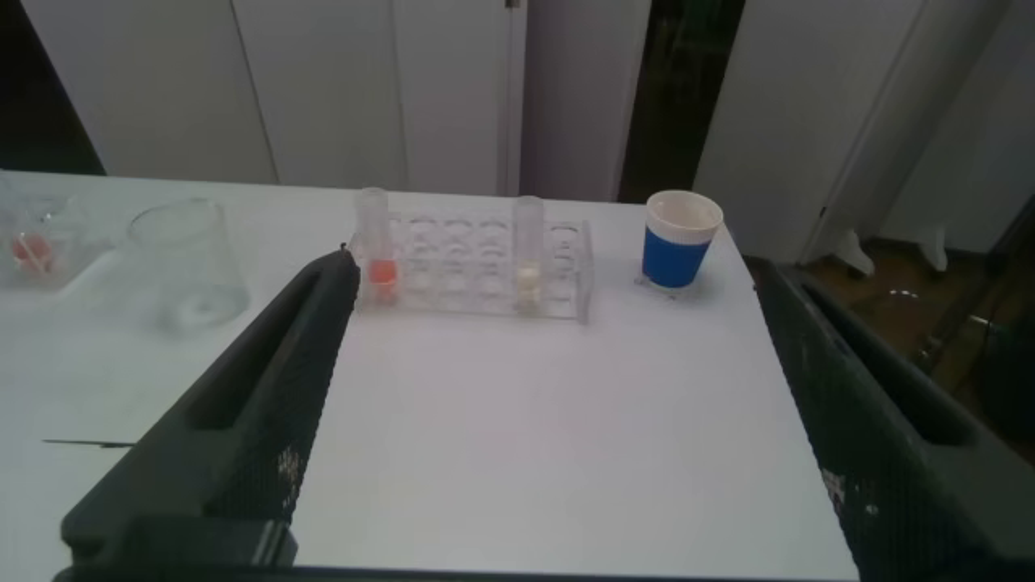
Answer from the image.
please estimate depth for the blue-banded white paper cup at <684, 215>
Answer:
~55.0 centimeters.
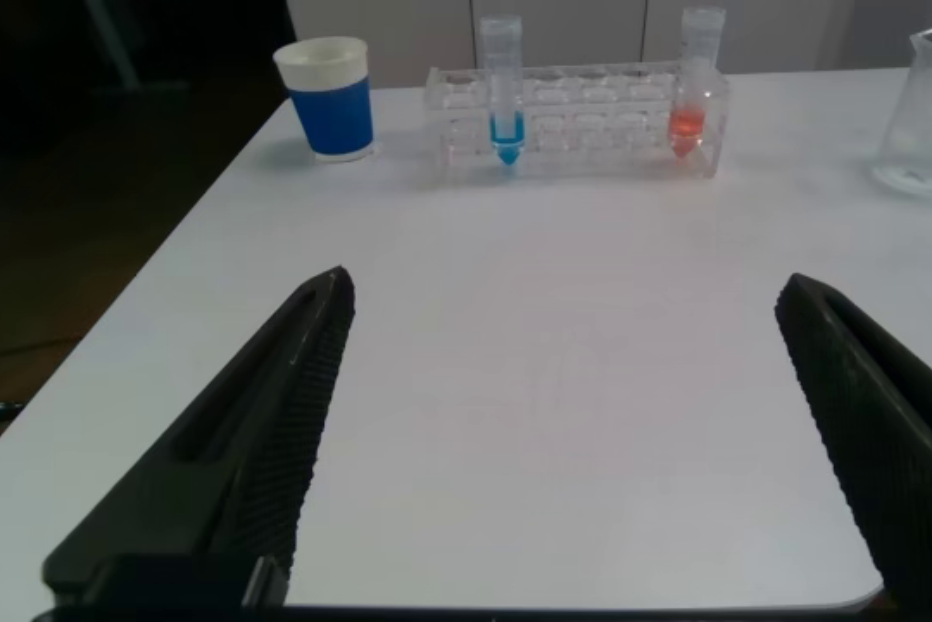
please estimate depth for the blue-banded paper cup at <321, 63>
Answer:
~44.3 centimeters.
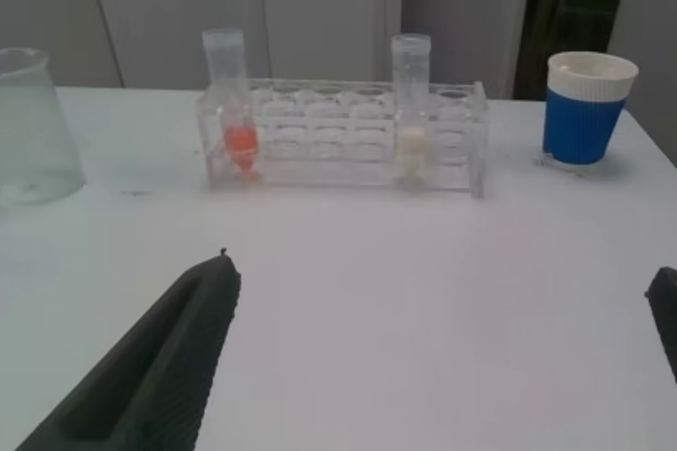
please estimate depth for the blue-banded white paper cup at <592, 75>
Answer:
~48.2 centimeters.
